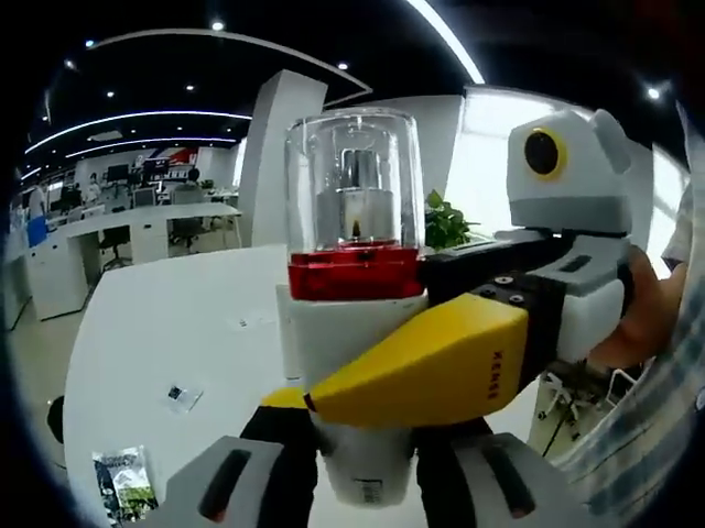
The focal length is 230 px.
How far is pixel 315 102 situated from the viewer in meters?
2.193

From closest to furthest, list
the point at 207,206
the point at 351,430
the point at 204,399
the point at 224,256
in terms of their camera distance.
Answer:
1. the point at 351,430
2. the point at 204,399
3. the point at 224,256
4. the point at 207,206

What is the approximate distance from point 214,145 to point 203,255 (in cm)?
567.4

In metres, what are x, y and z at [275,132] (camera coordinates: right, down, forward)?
(-0.971, -1.629, 2.090)

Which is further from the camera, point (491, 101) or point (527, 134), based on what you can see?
point (491, 101)

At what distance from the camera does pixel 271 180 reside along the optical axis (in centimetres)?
234.1

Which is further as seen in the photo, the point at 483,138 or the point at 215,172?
the point at 215,172

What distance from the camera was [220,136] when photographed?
4282 mm

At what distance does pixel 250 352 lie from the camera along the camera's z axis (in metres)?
0.394

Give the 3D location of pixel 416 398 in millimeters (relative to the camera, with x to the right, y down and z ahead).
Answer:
(11, 25, 43)

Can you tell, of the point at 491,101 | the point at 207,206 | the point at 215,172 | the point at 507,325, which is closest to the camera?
the point at 507,325

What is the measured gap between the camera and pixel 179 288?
0.528 meters

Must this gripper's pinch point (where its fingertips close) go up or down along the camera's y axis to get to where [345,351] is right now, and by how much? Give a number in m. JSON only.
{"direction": "up", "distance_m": 0.033}

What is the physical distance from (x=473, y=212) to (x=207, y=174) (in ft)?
19.184

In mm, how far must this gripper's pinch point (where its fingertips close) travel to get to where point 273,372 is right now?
307

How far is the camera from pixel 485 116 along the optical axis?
1794 millimetres

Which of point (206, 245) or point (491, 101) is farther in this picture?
point (206, 245)

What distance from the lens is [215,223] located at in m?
3.836

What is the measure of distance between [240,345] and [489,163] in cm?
253.2

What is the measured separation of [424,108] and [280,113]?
1.687 meters

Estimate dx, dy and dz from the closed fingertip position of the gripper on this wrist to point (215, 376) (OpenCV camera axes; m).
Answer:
(-0.249, 0.117, 0.189)

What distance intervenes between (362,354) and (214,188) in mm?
5417

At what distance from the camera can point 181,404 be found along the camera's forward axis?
235mm

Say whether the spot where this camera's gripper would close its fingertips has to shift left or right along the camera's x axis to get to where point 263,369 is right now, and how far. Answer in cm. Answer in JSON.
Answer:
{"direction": "left", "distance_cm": 17.3}

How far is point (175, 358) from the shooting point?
31.4 cm

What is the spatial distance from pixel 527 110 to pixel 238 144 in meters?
6.064

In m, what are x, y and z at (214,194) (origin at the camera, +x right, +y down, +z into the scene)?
(-3.055, -1.737, 3.840)
